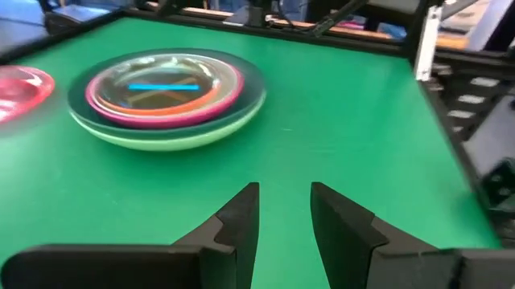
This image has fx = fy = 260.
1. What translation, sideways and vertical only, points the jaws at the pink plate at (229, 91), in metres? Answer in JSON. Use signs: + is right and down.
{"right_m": -0.05, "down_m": -0.01}
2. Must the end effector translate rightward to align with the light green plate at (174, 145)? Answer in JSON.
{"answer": false}
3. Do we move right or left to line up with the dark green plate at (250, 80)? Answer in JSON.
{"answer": "left"}
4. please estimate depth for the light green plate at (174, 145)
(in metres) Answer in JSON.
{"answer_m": 0.27}
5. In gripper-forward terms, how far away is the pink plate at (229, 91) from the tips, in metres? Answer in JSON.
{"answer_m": 0.24}
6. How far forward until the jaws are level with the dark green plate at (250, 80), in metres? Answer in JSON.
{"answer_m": 0.28}
